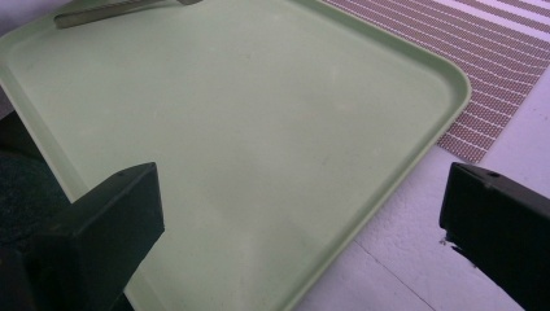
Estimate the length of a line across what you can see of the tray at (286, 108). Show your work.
Actual span ≈ 26.5 cm
Edges: (44, 156), (422, 153)
Span in the image = √((422 - 44)² + (156 - 153)²) = 378 px
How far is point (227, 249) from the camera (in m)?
0.169
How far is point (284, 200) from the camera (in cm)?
18.2
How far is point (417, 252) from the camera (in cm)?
16.2
